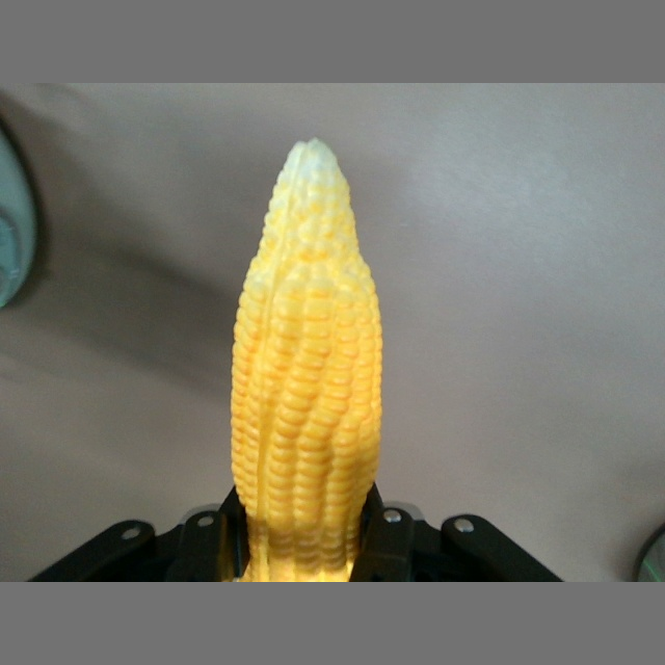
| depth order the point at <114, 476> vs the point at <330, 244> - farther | The point at <114, 476>. |
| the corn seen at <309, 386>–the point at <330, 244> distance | 35 mm. |
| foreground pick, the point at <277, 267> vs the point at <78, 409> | The point at <277, 267>. |
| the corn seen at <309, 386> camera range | 98 mm. |
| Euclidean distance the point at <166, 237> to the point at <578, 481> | 481 mm. |
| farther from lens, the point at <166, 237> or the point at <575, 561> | The point at <575, 561>. |
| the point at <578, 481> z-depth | 419 mm. |
